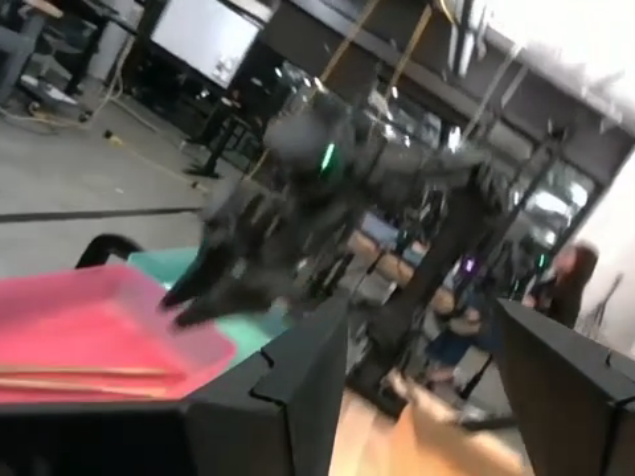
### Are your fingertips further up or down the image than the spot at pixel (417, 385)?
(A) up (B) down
(A)

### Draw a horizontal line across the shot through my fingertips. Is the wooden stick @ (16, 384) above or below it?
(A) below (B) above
(A)

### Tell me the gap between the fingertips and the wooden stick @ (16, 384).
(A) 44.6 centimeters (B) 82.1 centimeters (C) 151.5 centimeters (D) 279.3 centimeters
(A)

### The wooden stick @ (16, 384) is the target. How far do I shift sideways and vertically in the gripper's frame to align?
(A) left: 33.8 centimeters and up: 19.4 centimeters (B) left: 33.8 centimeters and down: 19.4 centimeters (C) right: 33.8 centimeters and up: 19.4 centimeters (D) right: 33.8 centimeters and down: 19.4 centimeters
(B)

